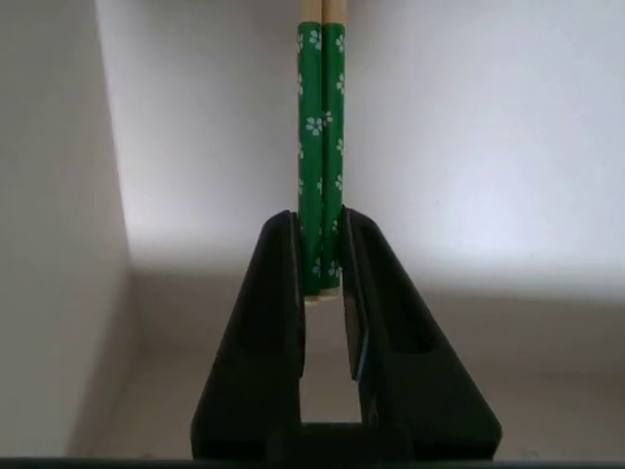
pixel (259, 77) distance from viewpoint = 19 centimetres
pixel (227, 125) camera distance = 20 centimetres
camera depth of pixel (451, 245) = 23 centimetres
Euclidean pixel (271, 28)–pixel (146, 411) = 20 centimetres
